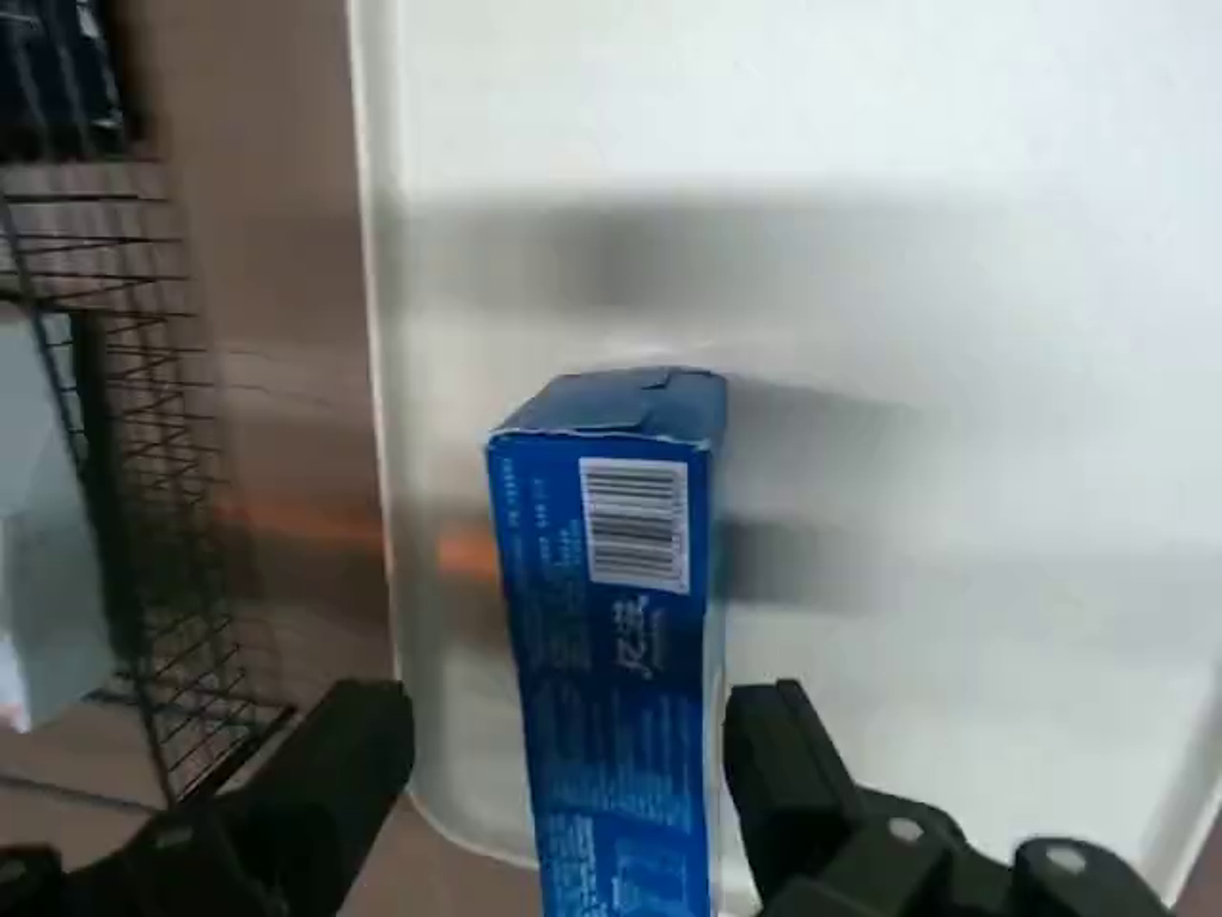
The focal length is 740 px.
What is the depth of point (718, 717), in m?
0.210
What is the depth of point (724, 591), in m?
0.233
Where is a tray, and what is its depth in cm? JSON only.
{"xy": [915, 230], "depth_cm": 18.9}
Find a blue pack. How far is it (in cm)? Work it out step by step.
Location: (615, 606)
Edges: (512, 641), (707, 641)
Size in pixels = 707 − 512 = 195 px
True size ≈ 5.2 cm
Distance from the camera = focal length × true size ÷ size in pixels = 740 × 5.2 ÷ 195 = 19.7 cm
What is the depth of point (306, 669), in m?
0.302
